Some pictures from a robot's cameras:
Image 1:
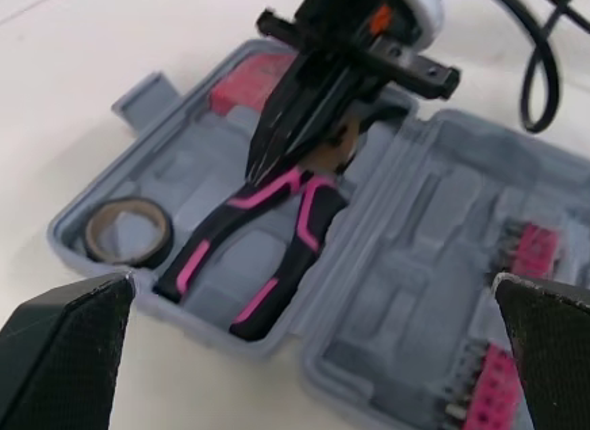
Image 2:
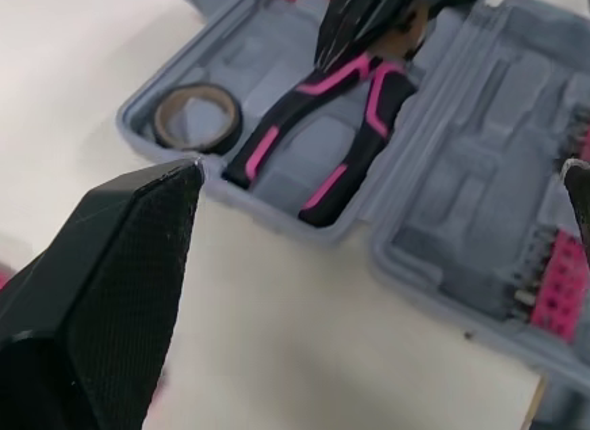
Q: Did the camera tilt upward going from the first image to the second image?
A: no
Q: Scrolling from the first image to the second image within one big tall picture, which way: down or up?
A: down
